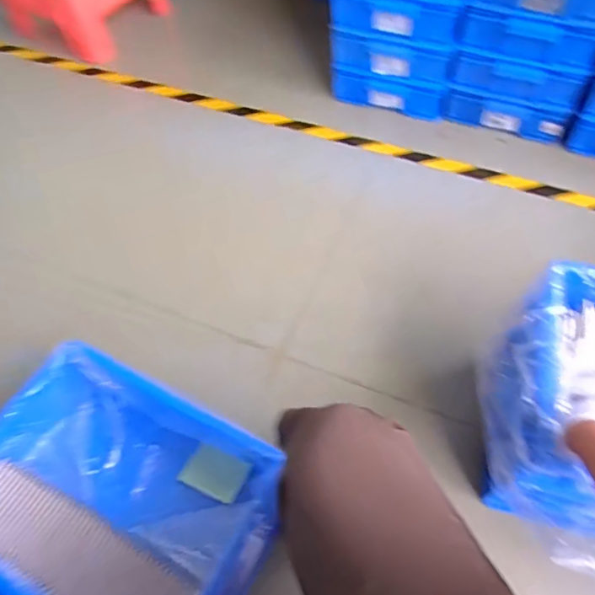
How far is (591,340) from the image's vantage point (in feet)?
2.239

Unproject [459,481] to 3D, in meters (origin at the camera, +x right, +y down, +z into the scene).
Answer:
(0.282, 0.319, 0.851)

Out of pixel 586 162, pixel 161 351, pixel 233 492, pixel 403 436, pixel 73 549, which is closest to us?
pixel 403 436

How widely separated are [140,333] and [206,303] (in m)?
0.145

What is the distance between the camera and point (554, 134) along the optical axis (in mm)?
1157

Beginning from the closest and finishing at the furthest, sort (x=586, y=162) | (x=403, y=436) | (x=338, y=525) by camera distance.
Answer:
(x=338, y=525), (x=403, y=436), (x=586, y=162)

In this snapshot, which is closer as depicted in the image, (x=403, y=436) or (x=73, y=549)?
(x=403, y=436)

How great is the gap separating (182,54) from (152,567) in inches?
60.69

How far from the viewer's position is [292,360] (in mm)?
986

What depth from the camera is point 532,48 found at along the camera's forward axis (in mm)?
1036

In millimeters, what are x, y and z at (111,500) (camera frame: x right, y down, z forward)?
(-276, 305, 779)

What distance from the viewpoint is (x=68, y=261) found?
1076 mm

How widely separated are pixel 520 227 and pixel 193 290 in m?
0.740

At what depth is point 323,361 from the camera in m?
0.959

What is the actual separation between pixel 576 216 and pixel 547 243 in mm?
83

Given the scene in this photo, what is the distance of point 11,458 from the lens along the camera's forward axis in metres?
0.799

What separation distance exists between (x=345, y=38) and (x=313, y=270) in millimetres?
573

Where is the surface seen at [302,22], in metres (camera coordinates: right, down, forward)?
(0.026, -1.054, 1.922)

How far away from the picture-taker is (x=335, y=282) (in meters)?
1.043

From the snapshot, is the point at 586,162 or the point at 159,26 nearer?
the point at 586,162

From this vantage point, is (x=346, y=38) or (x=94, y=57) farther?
(x=94, y=57)

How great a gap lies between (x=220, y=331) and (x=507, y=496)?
631mm

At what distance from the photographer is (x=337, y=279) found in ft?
3.435
